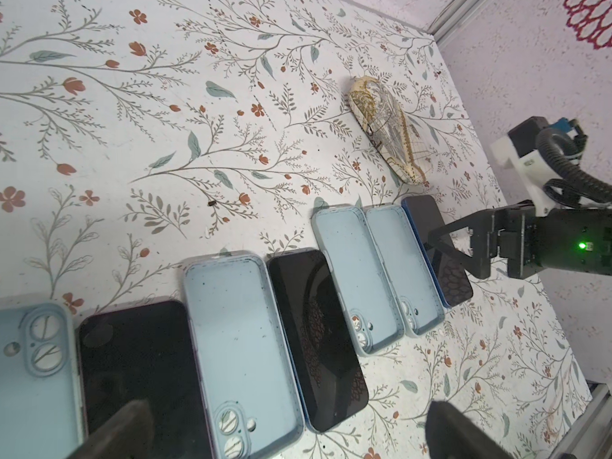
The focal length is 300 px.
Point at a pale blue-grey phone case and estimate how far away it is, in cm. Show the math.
Position in the image: (255, 418)
Endpoints: (200, 371), (288, 353)
Apparent span = √((288 - 200)² + (371 - 353)²) = 90 px
Actual span ≈ 7.3 cm
Distance from the camera = focal length × actual span / apparent span = 300 × 7.3 / 90 = 24.3 cm
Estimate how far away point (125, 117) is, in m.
0.265
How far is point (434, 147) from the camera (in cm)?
50.3
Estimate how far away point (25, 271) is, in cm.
20.0
